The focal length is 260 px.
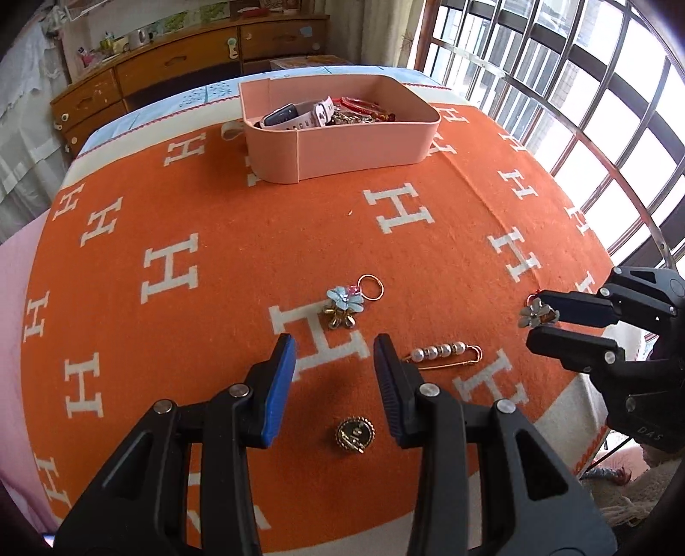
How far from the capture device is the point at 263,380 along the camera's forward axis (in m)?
0.09

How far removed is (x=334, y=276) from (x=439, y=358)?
80mm

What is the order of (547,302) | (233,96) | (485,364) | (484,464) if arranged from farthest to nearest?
1. (233,96)
2. (485,364)
3. (547,302)
4. (484,464)

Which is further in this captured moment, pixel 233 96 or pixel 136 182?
pixel 233 96

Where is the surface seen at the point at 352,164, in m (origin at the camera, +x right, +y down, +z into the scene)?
(0.014, -0.087, 0.205)

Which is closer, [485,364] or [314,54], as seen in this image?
[485,364]

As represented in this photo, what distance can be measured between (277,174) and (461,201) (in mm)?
157

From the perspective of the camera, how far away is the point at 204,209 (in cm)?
18.1

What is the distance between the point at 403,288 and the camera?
6.31 inches

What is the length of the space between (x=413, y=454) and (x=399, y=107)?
0.32 meters

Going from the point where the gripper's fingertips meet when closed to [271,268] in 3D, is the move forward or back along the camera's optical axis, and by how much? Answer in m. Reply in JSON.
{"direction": "forward", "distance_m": 0.030}

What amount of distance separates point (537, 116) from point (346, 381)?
27.92 inches

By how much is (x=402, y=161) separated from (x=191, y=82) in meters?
1.01

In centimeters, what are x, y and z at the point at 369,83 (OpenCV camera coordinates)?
(4.1, -22.3, 25.6)

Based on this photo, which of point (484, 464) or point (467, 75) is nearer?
point (484, 464)

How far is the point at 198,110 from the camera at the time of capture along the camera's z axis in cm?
27.1

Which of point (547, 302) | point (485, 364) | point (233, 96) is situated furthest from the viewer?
point (233, 96)

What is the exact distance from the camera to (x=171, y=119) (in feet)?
0.85

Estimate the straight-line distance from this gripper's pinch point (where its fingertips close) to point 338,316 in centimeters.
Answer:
1.6

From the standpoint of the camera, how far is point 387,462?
0.11 meters

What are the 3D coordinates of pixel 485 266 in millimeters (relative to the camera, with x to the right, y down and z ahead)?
(112, -2, 174)

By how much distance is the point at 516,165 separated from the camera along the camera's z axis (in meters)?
0.26

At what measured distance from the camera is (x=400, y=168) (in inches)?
8.73

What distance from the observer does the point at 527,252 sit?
0.19m

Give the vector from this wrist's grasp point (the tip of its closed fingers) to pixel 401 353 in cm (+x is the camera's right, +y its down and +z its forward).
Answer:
(3.7, 1.2, 0.9)

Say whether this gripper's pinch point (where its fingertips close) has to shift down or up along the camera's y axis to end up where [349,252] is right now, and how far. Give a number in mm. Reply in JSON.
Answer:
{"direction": "up", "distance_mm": 45}

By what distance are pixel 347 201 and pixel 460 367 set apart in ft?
0.46
